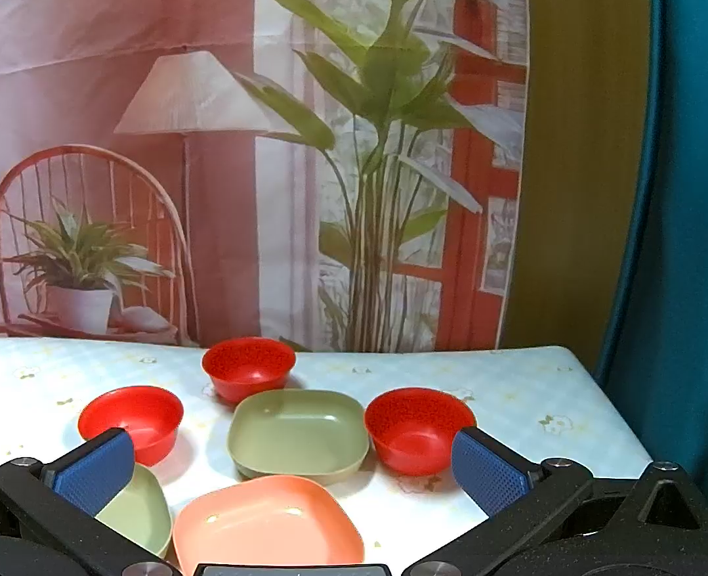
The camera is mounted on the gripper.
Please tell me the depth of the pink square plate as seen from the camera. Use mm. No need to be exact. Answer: 402 mm
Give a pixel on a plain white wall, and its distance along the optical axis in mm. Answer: not found
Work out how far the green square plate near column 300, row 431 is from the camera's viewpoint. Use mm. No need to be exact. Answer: 538 mm
